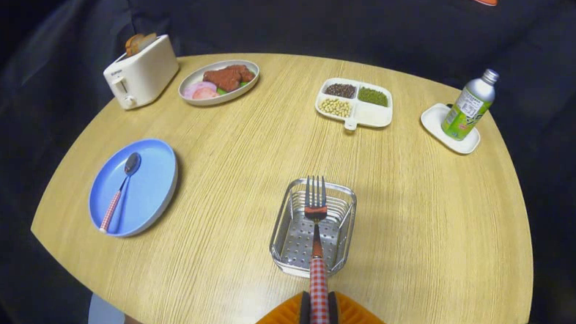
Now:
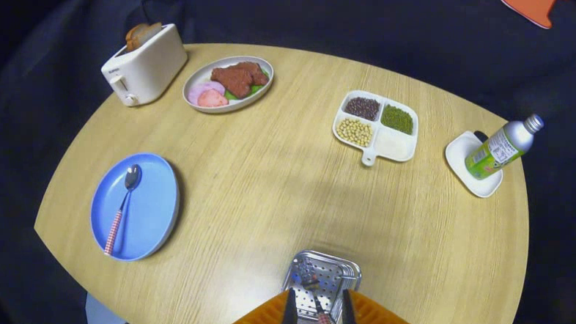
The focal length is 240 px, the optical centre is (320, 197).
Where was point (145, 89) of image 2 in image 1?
[143, 91]
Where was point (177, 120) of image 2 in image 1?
[174, 115]
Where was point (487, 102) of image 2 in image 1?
[454, 83]
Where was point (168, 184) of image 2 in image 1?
[167, 163]
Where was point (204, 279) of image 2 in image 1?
[201, 246]
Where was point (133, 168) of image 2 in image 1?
[133, 155]
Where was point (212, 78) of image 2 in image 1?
[204, 79]
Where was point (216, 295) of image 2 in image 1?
[212, 264]
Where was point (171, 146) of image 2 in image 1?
[169, 135]
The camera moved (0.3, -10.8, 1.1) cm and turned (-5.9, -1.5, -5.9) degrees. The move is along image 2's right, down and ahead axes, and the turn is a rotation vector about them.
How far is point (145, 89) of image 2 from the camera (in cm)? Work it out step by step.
Match in image 1: (143, 91)
Lens distortion: too large to triangulate
Depth ≈ 37.9 cm
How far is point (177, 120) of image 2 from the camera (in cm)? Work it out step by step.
Match in image 1: (174, 115)
Lens distortion: too large to triangulate
Depth ≈ 41.4 cm
